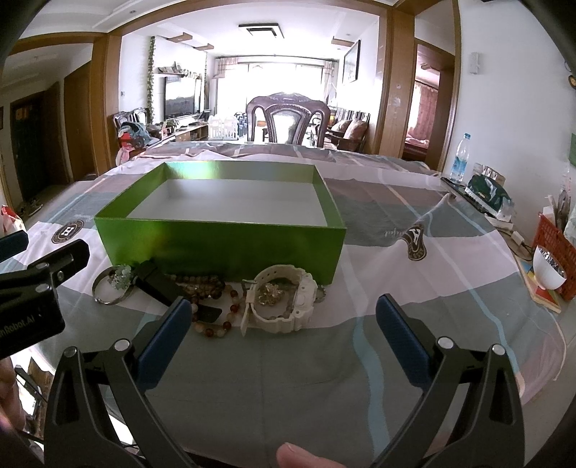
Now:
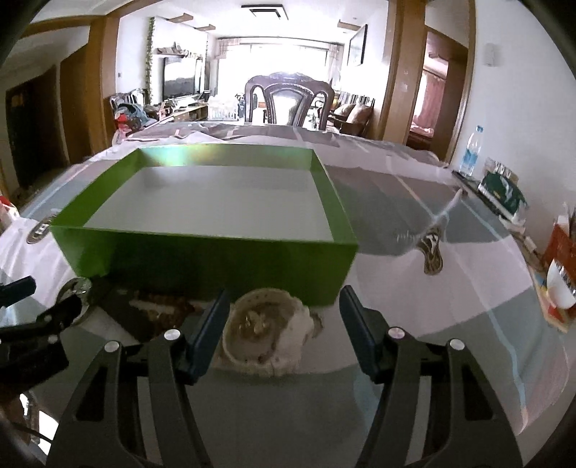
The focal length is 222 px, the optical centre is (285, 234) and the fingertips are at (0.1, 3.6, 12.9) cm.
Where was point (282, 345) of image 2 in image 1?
[298, 301]
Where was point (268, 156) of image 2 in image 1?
[273, 171]
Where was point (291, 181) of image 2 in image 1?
[294, 192]
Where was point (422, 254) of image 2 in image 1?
[405, 243]
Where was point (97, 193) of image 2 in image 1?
[130, 199]
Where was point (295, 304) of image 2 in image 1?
[300, 272]
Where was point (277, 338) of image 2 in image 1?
[293, 297]
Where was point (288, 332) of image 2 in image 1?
[300, 291]
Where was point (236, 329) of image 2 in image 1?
[257, 298]
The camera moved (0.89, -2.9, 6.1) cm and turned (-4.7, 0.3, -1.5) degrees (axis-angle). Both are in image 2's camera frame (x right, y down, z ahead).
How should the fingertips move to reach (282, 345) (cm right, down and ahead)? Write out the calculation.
Match in image 1: (298, 301)
Lens distortion: too large to triangulate
Depth ≈ 13.0 cm
Right of the camera ≈ -0.2 cm
Down from the camera ≈ 7.2 cm
From the fingertips = (right, down, depth) − fingertips = (-0.2, 7.2, 13.0) − (0.1, 3.6, 12.9) = (-0.3, 3.6, 0.1) cm
Between the fingers? no
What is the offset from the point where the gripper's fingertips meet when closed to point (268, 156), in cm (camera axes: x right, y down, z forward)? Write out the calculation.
Match in image 1: (273, 171)
Lens distortion: small
Without the rotation = (273, 171) rotated by (4.7, -0.3, 1.5) degrees = (273, 150)
Shift in y = 150 − 156 = -6 px, too small to triangulate
Depth ≈ 30.1 cm
Right of the camera ≈ -2.4 cm
Down from the camera ≈ -11.1 cm
From the fingertips = (right, down, depth) − fingertips = (-2.4, -11.1, 30.1) − (0.1, 3.6, 12.9) = (-2.5, -14.7, 17.2) cm
Between the fingers? no
